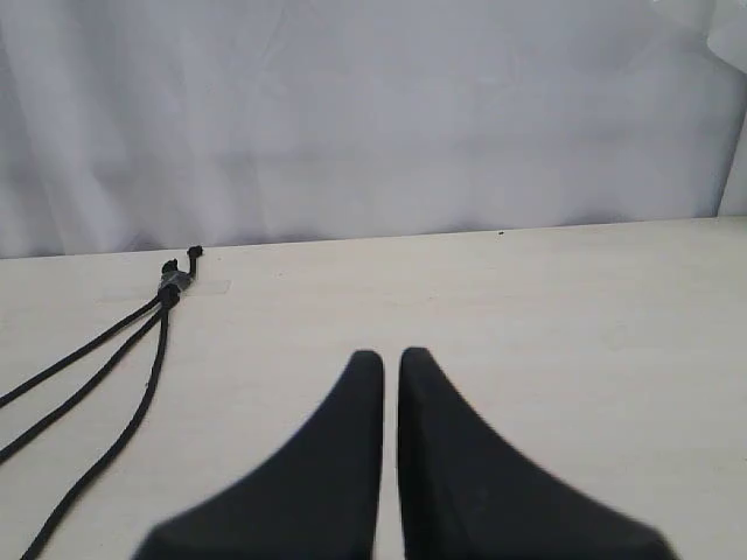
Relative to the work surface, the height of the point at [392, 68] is 20.8 cm.
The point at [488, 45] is 22.5 cm above the work surface.
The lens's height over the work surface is 29.2 cm.
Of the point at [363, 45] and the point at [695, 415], the point at [695, 415] is lower.
